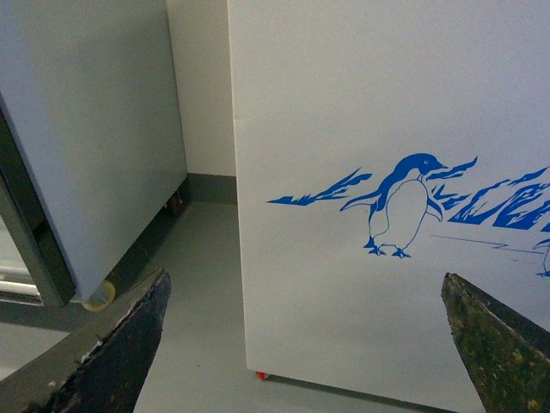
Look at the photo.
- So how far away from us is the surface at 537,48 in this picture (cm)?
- Looks like 27.4cm.
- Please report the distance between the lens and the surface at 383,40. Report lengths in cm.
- That's 29.0cm.
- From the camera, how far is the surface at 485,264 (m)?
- The depth is 0.386m.
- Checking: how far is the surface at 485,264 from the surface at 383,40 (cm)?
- 27.0cm or so.
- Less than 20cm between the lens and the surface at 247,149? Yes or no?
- no
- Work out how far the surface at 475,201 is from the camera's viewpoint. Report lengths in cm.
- I'd say 35.0cm.
